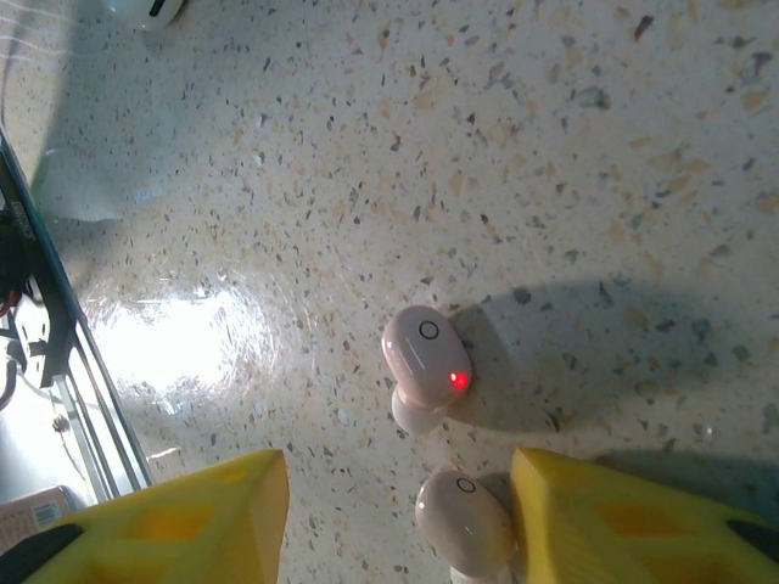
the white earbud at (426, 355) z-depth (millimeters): 93
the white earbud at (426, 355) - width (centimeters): 1.5
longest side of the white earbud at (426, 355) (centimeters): 2.5
